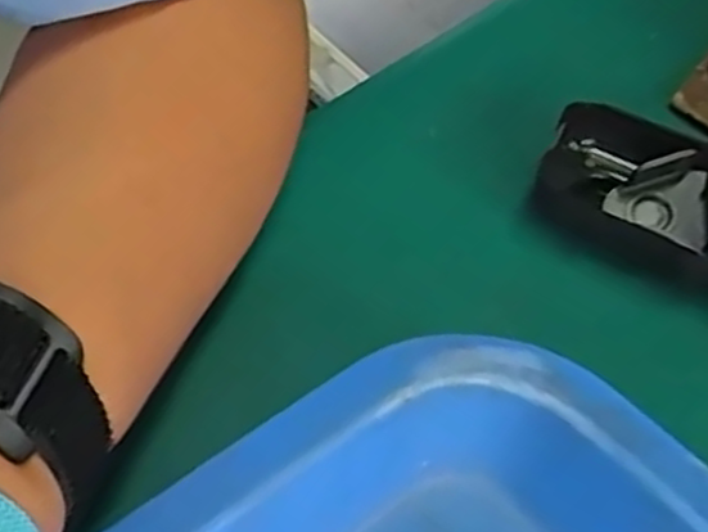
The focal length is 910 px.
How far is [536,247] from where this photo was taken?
0.321 metres

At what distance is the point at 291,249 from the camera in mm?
331

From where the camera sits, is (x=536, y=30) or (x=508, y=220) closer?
(x=508, y=220)

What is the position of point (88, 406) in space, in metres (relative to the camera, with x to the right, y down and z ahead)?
(-0.060, 0.032, 0.200)

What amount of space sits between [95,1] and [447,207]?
142mm

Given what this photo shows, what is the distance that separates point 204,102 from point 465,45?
0.151 m

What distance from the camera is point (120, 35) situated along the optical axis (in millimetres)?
265

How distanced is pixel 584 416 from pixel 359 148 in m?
0.144

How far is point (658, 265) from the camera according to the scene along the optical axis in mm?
309

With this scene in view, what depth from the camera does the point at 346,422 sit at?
232mm

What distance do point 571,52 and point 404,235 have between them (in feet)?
0.388

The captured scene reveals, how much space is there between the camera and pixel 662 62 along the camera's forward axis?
389 mm

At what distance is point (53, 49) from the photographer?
0.867 ft

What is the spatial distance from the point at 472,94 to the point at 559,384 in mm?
154

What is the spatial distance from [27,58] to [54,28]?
0.012 metres

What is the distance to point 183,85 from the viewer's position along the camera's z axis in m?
0.272

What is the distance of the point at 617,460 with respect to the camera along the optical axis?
0.233 metres

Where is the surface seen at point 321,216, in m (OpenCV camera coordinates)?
(-0.012, -0.018, 0.332)

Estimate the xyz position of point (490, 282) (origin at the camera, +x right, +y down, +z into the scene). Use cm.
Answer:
(4.7, 0.6, 32.6)

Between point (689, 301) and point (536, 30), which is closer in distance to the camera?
point (689, 301)
